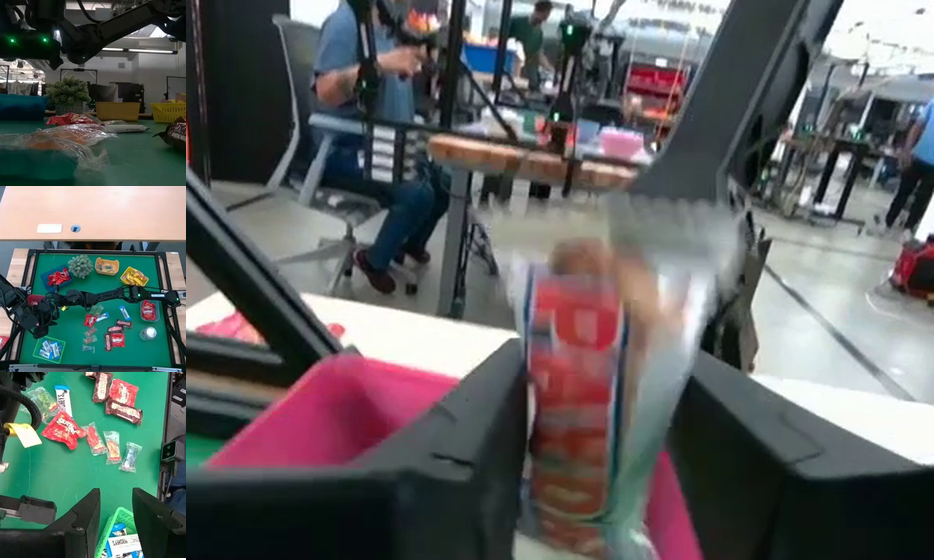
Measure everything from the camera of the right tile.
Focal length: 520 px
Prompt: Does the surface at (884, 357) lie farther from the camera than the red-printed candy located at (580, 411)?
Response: yes

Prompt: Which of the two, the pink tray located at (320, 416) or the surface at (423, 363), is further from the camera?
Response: surface at (423, 363)

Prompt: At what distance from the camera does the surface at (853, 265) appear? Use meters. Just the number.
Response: 4.136

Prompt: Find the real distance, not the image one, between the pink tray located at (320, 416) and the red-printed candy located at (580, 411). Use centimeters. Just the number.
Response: 19.9

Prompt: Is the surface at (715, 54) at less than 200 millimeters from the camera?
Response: no

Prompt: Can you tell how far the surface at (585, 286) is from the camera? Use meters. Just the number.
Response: 0.082

